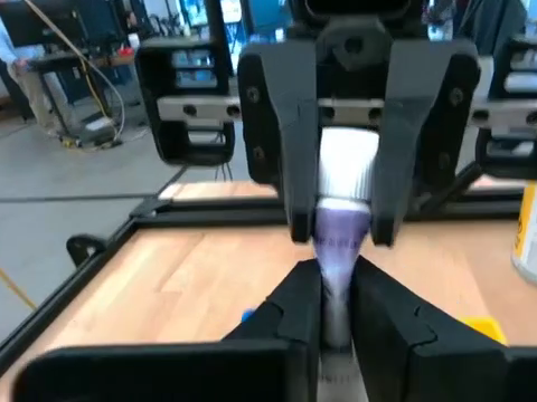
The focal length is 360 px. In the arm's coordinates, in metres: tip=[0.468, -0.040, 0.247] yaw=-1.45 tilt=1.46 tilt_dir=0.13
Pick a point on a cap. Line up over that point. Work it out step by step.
Cap: pixel (348, 144)
Where the gripper would land: (331, 267)
Gap right in the picture ≈ 0.008 m
Gap up in the picture ≈ 0.005 m
Picture right, in the arm's axes = (cos(yaw), sin(yaw)) = (cos(-1.45), sin(-1.45)) = (0.121, -0.993)
Picture up, in the arm's axes = (-sin(yaw), cos(yaw)) = (0.993, 0.121)
Move = gap right × picture right + gap up × picture up = 0.008 × (0.121, -0.993) + 0.005 × (0.993, 0.121) = (0.006, -0.007) m
New position = tip + move = (0.468, -0.040) + (0.006, -0.007) = (0.474, -0.047) m
Distance to move = √(0.006² + (-0.007)²) = 0.009 m
Lined up before the move (within 0.02 m)? 0.009 < 0.02, so yes
